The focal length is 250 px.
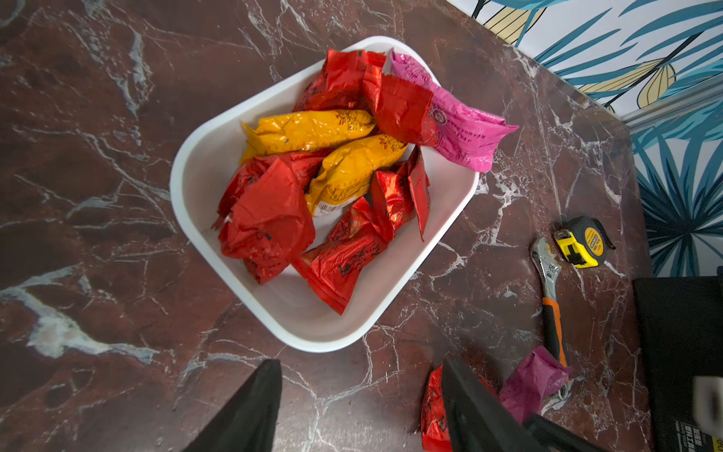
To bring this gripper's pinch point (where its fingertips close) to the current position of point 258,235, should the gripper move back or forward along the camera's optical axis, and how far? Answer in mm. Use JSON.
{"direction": "forward", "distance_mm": 66}

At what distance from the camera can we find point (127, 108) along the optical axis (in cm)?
19.4

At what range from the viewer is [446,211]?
0.238m

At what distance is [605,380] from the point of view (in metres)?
0.397

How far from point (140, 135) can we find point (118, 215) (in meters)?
0.060

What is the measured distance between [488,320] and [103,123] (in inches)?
16.27

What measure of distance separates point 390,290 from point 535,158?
1.251ft

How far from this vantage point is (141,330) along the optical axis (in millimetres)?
176

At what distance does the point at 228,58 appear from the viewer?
232 millimetres

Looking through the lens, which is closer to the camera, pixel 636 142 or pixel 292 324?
pixel 292 324

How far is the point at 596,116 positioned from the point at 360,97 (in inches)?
24.62

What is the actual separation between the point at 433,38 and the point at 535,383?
16.45 inches

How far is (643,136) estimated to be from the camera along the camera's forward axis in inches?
24.76

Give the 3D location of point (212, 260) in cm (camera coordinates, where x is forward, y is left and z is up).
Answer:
(14.4, 8.4, -1.9)

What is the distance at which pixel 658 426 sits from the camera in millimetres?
424

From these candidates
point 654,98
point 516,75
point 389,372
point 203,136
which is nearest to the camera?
point 203,136

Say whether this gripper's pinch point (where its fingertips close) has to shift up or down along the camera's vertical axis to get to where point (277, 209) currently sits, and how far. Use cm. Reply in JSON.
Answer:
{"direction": "up", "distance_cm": 5.9}

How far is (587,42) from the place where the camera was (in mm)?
472

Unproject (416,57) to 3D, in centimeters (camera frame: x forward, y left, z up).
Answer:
(24.1, -5.3, 15.0)

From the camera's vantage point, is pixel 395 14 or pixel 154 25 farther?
pixel 395 14

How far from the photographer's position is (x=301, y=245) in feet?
0.601

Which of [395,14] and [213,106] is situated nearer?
[213,106]

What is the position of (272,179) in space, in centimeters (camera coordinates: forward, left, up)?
(14.8, 5.1, 2.5)

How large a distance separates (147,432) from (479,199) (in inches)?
15.26

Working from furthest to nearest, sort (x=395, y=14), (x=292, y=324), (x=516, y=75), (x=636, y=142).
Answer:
1. (x=636, y=142)
2. (x=516, y=75)
3. (x=395, y=14)
4. (x=292, y=324)

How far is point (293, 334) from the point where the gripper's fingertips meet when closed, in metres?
0.077

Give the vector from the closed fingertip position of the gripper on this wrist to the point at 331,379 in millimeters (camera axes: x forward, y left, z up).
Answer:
(130, 26, -78)
